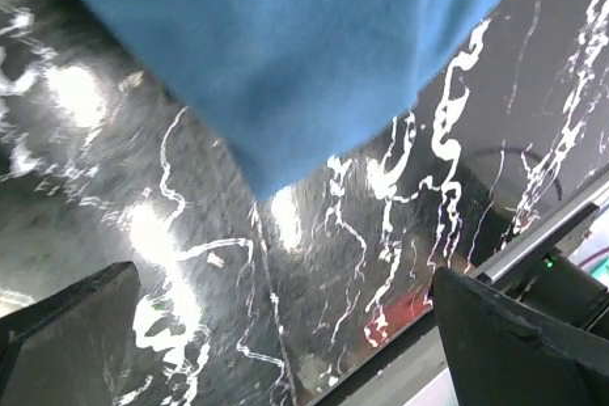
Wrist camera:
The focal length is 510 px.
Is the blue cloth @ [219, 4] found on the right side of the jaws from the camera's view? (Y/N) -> N
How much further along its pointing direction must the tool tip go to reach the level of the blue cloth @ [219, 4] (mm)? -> 32 millimeters
